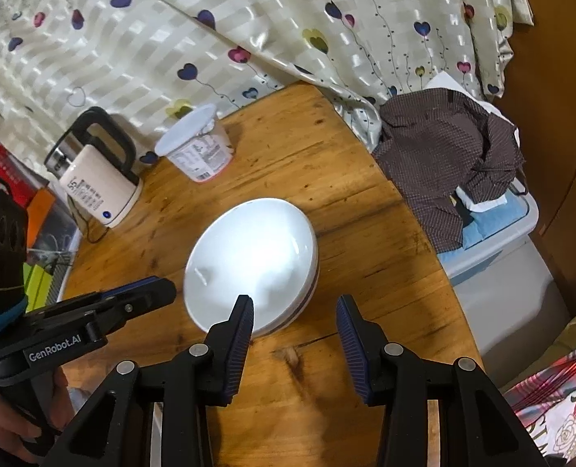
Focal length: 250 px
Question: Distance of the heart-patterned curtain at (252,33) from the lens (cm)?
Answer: 34.8 cm.

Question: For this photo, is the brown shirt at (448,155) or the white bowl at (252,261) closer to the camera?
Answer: The white bowl.

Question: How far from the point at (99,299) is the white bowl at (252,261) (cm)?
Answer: 13.4 cm.

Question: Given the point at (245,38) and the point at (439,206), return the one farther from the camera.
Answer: The point at (439,206).

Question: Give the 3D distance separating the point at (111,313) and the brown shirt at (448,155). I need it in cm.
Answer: 58.8 cm.

